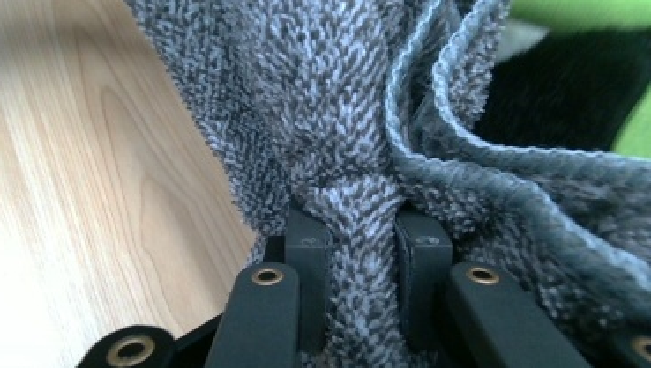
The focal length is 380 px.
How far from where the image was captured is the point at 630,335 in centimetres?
5.8

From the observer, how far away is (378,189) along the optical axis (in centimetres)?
8.5

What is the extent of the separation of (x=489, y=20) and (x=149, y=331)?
0.299 ft

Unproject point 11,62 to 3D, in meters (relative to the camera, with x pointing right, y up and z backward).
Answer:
(-0.162, 0.063, -0.196)

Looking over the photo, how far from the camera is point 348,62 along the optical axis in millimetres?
82

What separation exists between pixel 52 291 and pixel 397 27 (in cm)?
15.8

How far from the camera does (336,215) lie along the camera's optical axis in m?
0.083

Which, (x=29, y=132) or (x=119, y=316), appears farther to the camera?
(x=29, y=132)

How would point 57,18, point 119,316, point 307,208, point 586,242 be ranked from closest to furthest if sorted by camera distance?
point 586,242 < point 307,208 < point 119,316 < point 57,18

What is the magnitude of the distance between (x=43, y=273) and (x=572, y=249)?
0.178 metres

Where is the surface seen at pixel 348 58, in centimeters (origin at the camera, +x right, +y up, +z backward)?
(0.5, 2.7, -8.2)

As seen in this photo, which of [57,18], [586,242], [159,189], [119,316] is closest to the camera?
[586,242]

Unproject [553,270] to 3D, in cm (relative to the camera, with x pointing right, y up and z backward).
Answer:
(4.3, -1.6, -7.2)

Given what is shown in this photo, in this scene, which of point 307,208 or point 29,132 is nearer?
point 307,208

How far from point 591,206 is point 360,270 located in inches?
1.82

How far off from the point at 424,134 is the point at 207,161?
11.9 centimetres

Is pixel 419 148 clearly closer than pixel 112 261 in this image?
Yes

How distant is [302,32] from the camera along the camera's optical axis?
0.082m

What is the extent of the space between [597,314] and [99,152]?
19.2 cm

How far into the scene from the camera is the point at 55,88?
19.1cm

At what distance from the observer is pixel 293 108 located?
85mm

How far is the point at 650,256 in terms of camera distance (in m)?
0.068

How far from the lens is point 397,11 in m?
0.087
